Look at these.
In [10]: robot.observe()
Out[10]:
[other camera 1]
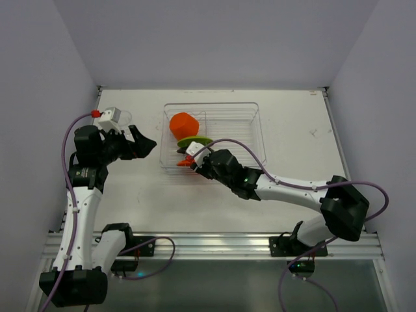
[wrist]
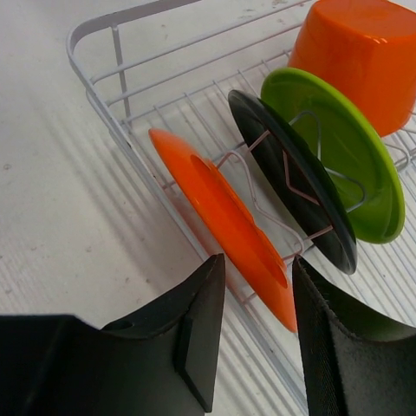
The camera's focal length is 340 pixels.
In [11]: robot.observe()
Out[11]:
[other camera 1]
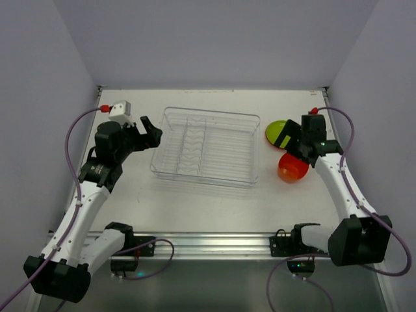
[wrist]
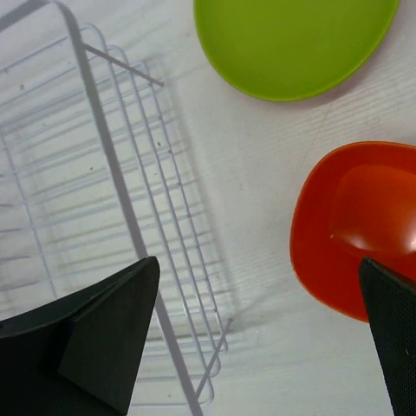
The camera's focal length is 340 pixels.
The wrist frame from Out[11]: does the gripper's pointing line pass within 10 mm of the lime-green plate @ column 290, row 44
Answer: no
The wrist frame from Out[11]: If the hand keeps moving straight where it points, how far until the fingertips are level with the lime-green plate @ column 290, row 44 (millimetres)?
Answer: around 183 mm
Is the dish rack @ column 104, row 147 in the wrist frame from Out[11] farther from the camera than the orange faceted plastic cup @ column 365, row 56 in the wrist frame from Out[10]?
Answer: no
